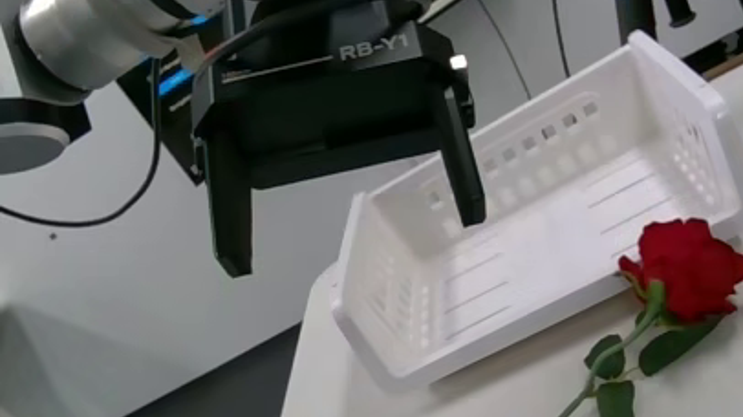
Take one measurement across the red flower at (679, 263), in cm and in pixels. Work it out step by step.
Physical size ≈ 8.7 cm
Edge pixels: (643, 234), (735, 309)
Apparent size = √((735 - 643)² + (309 - 234)²) = 119 px
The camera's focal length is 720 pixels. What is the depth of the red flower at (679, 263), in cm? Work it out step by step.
Distance = focal length × physical size / apparent size = 720 × 8.7 / 119 = 52.6 cm
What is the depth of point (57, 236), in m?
2.671
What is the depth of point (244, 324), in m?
2.922
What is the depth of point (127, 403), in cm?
310.0
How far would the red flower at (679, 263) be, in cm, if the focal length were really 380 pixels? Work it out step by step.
Distance = focal length × physical size / apparent size = 380 × 8.7 / 119 = 27.8 cm
